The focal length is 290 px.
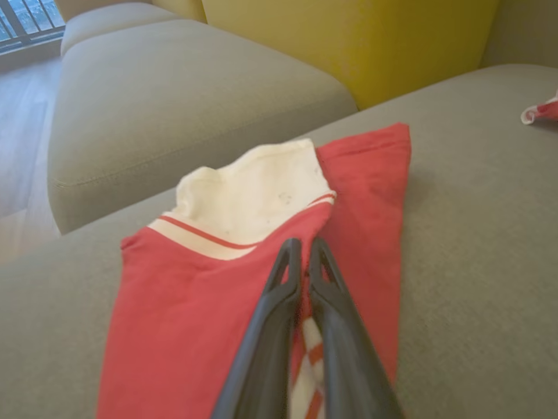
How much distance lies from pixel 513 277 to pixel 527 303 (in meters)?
0.02

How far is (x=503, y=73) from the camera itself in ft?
1.44

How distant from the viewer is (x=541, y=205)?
7.88 inches

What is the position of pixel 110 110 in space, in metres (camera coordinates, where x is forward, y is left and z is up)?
(0.527, 0.306, 0.181)

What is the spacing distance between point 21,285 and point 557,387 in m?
0.36

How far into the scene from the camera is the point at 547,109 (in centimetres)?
26.0

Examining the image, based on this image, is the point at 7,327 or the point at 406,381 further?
the point at 7,327

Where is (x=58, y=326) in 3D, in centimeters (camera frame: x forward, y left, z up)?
(19.6, 14.7, -7.8)

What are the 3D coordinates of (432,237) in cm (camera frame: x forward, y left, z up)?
(19.4, -10.9, -2.0)

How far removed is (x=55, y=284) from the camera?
0.23 metres

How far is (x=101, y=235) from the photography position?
26.4 cm

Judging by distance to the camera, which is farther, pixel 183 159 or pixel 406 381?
pixel 183 159

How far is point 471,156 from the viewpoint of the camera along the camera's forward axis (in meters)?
0.25

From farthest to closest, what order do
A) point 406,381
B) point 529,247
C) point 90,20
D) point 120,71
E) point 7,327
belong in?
point 90,20, point 120,71, point 7,327, point 529,247, point 406,381

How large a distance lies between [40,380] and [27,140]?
157.7cm

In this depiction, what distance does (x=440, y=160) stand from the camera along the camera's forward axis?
253 mm

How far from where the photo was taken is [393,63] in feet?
1.62

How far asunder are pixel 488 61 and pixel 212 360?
2.465 ft

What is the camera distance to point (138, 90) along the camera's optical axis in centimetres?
57.7

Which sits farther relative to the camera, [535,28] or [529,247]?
[535,28]

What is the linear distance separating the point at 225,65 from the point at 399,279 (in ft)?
2.08

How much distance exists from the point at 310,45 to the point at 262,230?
600mm

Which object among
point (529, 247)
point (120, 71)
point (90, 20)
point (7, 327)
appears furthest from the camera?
point (90, 20)
